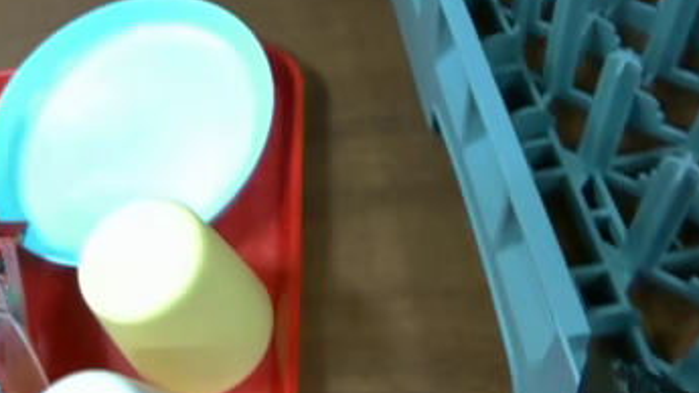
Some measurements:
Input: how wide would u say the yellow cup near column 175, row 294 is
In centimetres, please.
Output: about 6.0 cm
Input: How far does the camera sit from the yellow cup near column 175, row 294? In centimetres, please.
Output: about 25.2 cm
